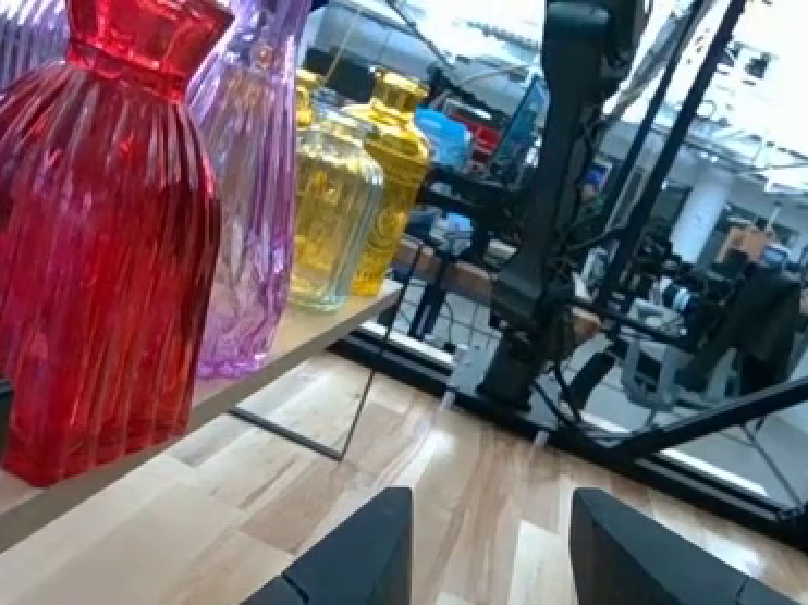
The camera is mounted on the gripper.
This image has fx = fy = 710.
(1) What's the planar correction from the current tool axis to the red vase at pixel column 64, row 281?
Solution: left: 0.092 m, then up: 0.027 m
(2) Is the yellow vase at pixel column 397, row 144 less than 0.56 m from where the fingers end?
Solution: yes
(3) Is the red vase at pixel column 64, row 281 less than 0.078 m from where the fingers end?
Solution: no
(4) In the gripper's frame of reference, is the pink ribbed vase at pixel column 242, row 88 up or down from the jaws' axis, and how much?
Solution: up: 0.072 m
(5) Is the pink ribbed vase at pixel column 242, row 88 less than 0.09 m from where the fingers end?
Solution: no
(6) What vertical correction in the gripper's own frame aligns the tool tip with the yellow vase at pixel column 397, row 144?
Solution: up: 0.054 m
